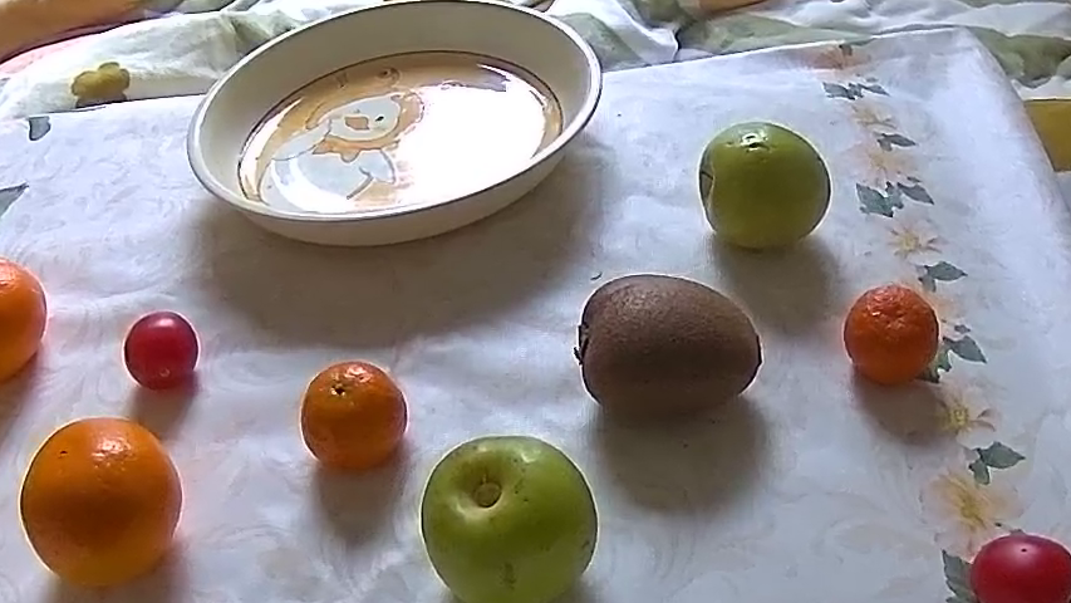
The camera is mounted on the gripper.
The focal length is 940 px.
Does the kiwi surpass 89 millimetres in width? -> No
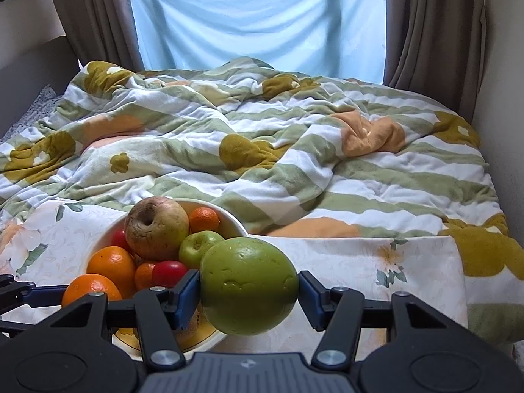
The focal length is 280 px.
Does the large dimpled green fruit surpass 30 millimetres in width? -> Yes
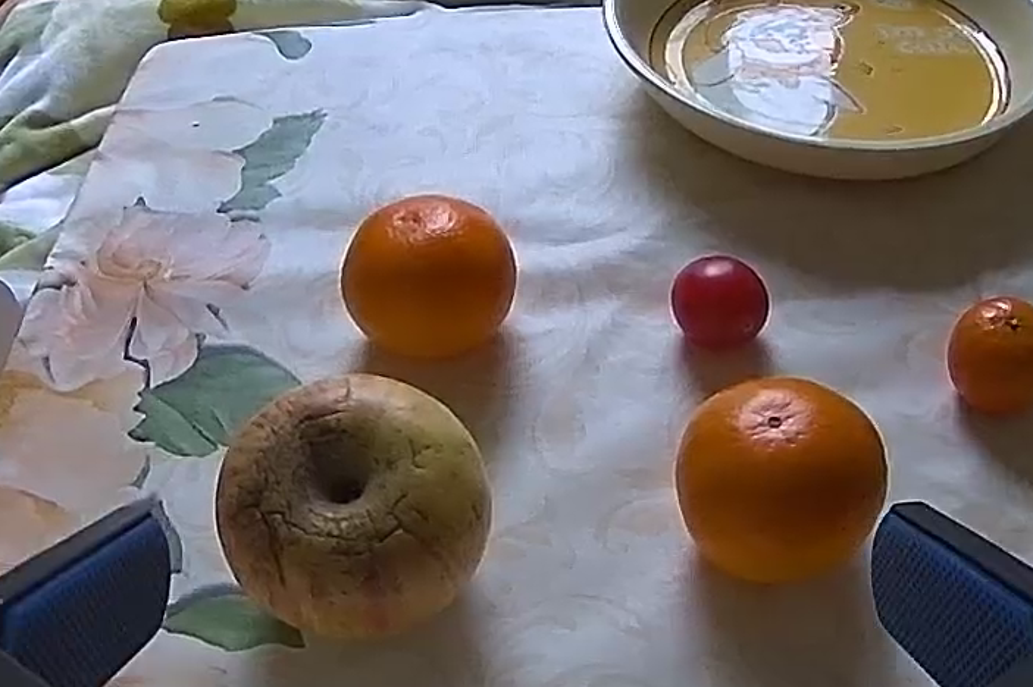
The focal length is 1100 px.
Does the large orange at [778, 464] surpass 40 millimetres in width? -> Yes
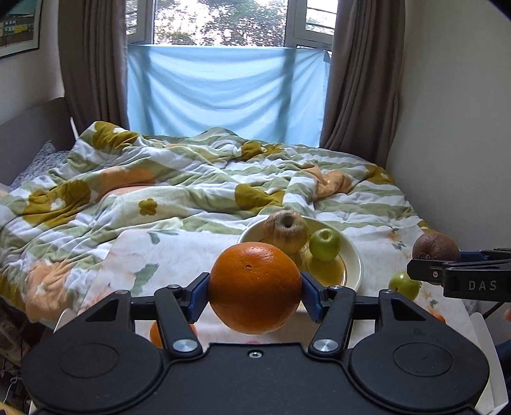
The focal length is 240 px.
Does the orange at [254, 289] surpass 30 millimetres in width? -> Yes
